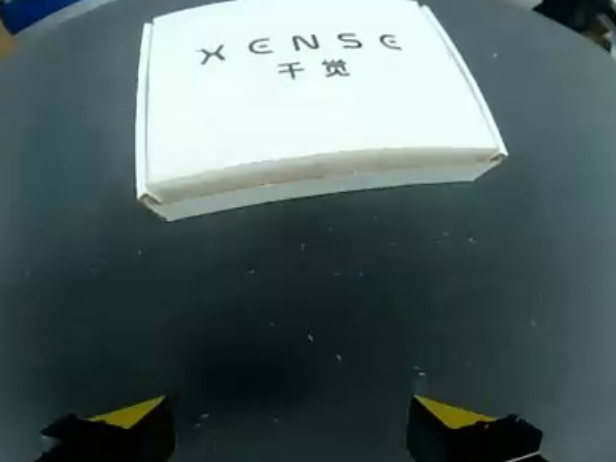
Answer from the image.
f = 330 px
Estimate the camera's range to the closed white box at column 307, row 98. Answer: 16.5 cm
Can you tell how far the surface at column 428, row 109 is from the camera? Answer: 17.5 cm
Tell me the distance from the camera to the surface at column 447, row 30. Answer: 26.1 cm
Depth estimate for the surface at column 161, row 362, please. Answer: 16.6 cm
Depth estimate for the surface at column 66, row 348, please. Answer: 16.0 cm
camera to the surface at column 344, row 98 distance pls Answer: 16.8 cm
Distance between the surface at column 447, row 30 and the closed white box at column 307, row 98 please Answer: 21.1 cm
